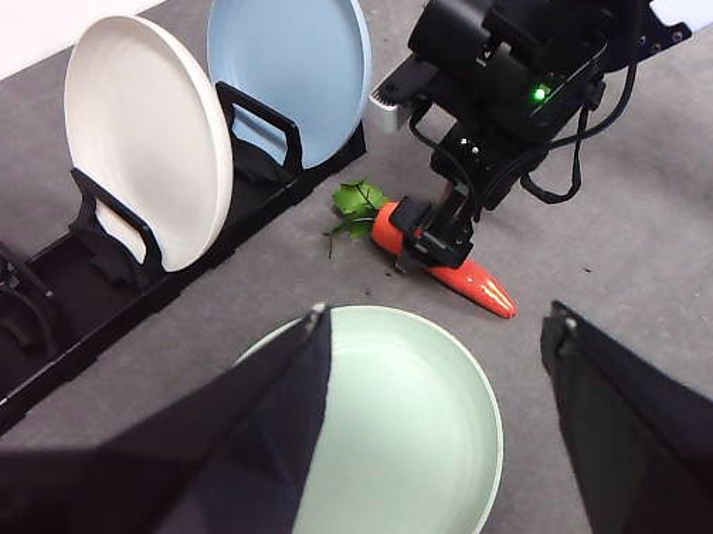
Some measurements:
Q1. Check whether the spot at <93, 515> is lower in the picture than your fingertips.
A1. Yes.

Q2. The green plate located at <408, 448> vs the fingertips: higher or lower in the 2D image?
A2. The green plate located at <408, 448> is lower in the 2D image.

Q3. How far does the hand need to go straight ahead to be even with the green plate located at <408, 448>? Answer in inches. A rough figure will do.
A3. The green plate located at <408, 448>: 9 in.

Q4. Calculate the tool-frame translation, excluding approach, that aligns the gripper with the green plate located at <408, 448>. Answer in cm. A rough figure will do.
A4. You'd move 2 cm left and 23 cm down.

